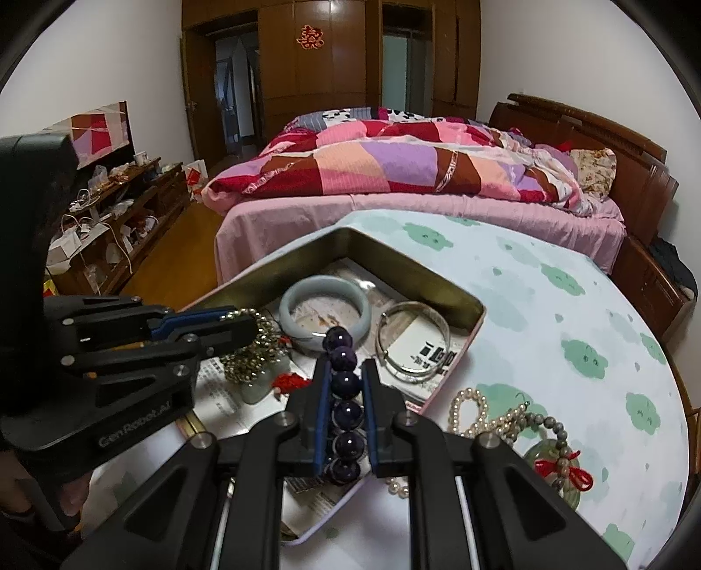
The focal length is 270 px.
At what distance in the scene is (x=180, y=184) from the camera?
1.770 meters

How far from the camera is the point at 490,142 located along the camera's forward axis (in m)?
1.052

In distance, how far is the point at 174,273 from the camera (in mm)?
1302

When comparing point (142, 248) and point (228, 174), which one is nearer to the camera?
point (228, 174)

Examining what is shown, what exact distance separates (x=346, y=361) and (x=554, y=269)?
0.324 m

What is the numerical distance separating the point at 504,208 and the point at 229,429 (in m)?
1.003

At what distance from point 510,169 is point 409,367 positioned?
1092mm

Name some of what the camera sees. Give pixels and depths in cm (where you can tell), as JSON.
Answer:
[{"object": "metal beads", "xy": [254, 351]}, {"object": "cloud-print tablecloth", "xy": [570, 307], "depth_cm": 22.4}, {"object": "dark purple bead bracelet", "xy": [346, 395]}, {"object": "bed", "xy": [416, 176], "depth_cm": 77.3}, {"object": "jade bangle", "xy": [324, 316]}, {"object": "cluttered shelf", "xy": [110, 211]}]

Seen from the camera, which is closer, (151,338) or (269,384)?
(151,338)

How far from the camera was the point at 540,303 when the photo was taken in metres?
0.233

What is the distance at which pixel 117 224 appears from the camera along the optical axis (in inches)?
43.35

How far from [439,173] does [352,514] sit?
909 mm

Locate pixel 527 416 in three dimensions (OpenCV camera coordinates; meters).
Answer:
(0.135, 0.085, 0.148)

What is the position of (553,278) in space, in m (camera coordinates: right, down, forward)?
(0.264, -0.026, 0.258)

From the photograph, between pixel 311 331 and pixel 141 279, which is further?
pixel 141 279

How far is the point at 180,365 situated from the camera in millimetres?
89

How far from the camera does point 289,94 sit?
7.725ft

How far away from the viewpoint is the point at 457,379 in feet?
0.602
